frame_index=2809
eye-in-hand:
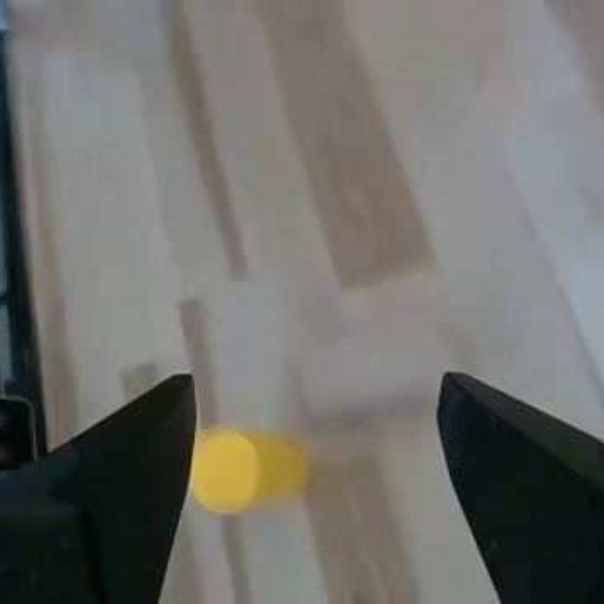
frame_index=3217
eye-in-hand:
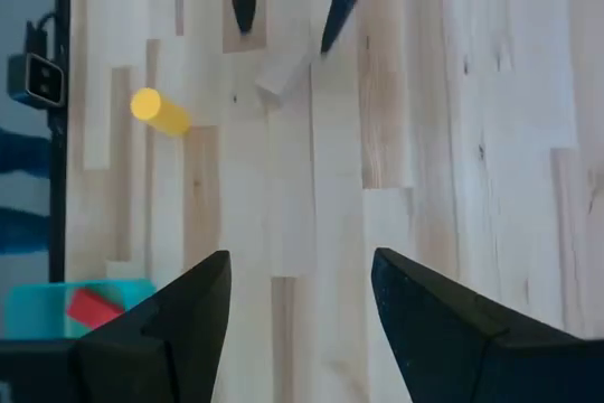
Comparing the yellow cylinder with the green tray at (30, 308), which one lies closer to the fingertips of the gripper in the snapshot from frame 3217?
the yellow cylinder
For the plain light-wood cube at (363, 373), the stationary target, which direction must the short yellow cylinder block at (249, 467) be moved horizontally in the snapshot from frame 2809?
right
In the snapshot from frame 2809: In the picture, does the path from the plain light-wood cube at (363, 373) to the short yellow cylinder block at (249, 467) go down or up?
down
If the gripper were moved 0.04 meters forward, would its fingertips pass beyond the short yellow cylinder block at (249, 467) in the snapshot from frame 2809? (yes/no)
no
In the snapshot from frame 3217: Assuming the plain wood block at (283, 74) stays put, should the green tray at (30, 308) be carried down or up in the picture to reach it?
up
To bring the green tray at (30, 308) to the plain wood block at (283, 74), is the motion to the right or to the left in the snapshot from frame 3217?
right
